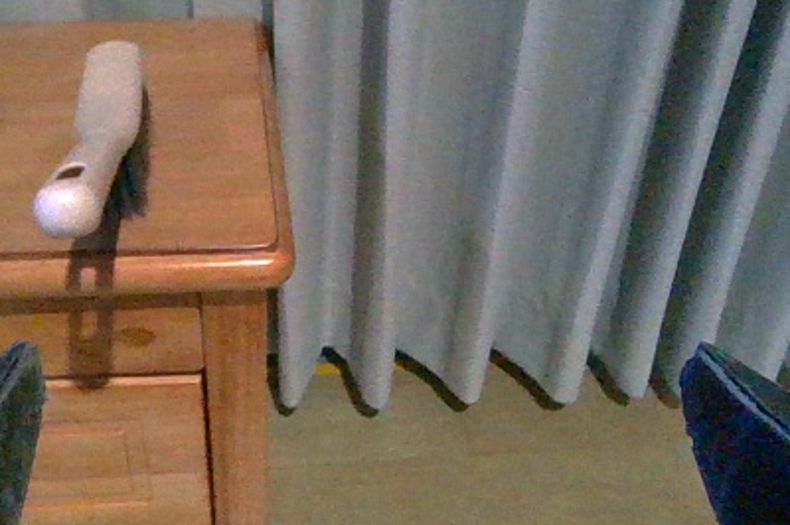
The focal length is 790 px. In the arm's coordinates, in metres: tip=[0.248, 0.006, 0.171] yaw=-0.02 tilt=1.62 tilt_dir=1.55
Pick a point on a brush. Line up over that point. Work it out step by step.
Brush: at (99, 133)
Where the gripper would land: below the picture
Offset right in the picture ≈ -0.113 m
Offset up in the picture ≈ 0.303 m
Picture right, in the arm's axes = (cos(yaw), sin(yaw)) = (cos(-0.02), sin(-0.02)) = (1.000, -0.020)
Picture up, in the arm's axes = (-sin(yaw), cos(yaw)) = (0.020, 1.000)
Move = offset right × picture right + offset up × picture up = -0.113 × (1.000, -0.020) + 0.303 × (0.020, 1.000) = (-0.107, 0.305) m
New position = tip + move = (0.248, 0.006) + (-0.107, 0.305) = (0.141, 0.311) m
Distance to move = √((-0.107)² + 0.305²) = 0.323 m
Lined up before moving (within 0.02 m)? 0.323 ≥ 0.02, so no
